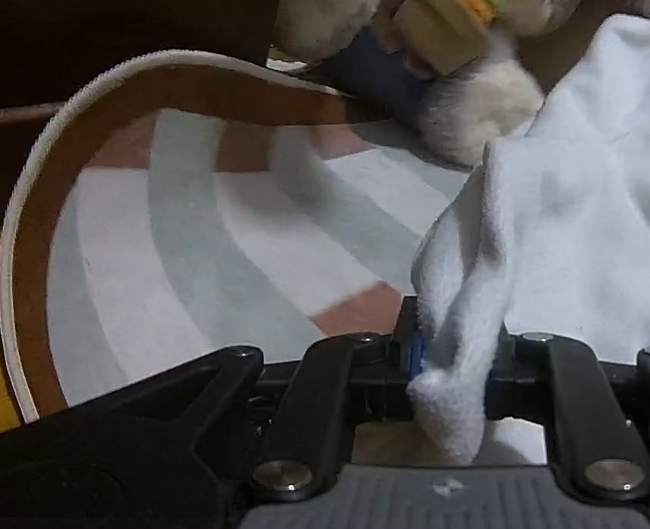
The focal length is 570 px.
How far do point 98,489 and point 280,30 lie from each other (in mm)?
451

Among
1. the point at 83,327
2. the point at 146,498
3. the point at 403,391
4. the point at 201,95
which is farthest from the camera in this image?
the point at 201,95

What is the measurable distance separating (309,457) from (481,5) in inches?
18.90

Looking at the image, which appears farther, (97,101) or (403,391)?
(97,101)

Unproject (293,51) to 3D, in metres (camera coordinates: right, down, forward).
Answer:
(-0.032, -0.182, 0.473)

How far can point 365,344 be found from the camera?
0.109m

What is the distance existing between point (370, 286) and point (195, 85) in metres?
0.176

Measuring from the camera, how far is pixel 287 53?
1.572ft

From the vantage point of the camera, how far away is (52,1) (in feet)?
0.923

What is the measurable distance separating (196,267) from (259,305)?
0.152ft

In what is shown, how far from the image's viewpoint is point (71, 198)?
0.981 ft

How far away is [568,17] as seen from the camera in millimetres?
564

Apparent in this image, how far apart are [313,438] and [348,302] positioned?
11.80 inches

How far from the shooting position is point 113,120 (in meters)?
0.307

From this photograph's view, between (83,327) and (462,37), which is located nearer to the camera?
(83,327)

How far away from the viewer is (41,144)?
27.7 centimetres

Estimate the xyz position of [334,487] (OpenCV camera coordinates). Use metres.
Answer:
(0.000, 0.027, 0.066)

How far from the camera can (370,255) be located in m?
0.414

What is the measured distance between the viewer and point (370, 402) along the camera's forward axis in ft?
0.339

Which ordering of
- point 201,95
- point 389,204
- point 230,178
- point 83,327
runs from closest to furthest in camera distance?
1. point 83,327
2. point 201,95
3. point 230,178
4. point 389,204

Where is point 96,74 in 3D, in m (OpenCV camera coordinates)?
(-0.152, -0.113, 0.332)

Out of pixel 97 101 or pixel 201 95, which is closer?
pixel 97 101

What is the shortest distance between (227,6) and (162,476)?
0.354 m
